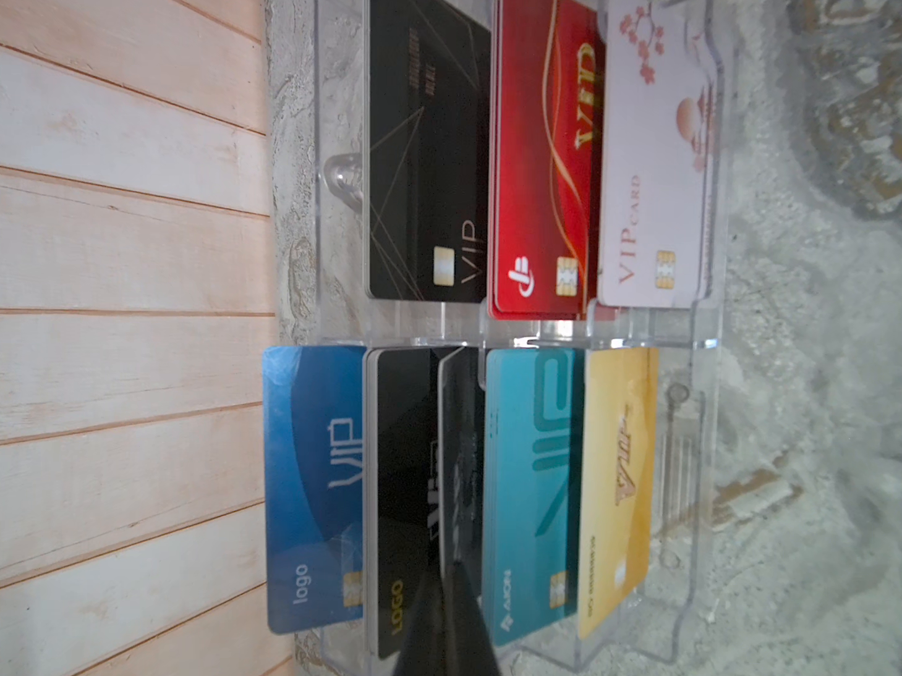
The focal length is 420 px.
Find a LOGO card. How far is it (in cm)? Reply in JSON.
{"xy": [314, 375], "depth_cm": 12.8}
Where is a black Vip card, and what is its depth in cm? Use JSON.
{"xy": [429, 46], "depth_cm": 12.3}
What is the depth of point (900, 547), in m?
0.13
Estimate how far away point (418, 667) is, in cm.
6.5
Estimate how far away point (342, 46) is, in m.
0.26
